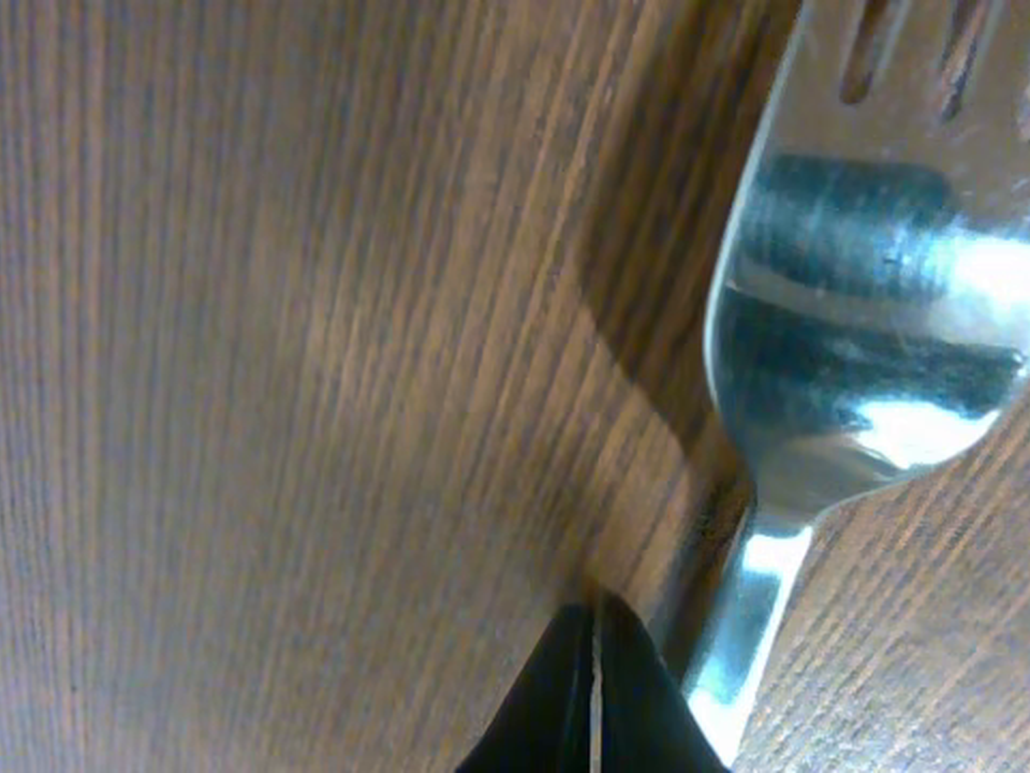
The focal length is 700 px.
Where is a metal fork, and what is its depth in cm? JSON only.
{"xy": [910, 228], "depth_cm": 6.6}
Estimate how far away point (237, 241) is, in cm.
8.7
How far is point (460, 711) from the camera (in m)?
0.11
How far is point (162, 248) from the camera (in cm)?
9.0
